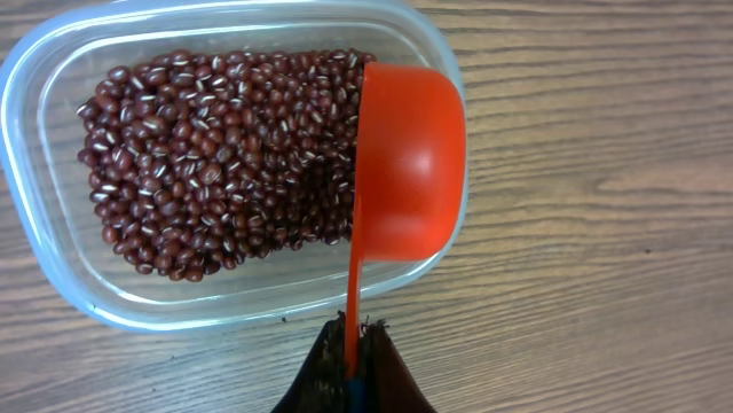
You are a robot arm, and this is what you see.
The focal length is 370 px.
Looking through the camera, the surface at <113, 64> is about fourteen centimetres away.
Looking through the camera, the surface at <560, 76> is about twenty-three centimetres away.
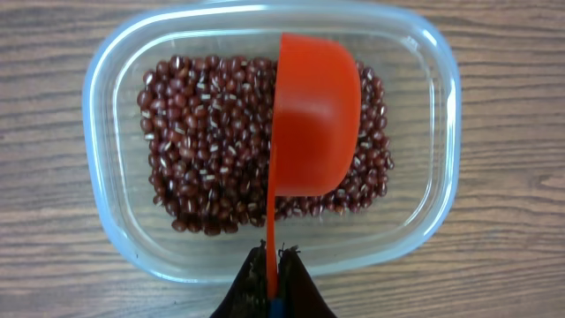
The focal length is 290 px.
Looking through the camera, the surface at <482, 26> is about twenty centimetres away.
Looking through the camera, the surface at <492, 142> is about twenty-two centimetres away.
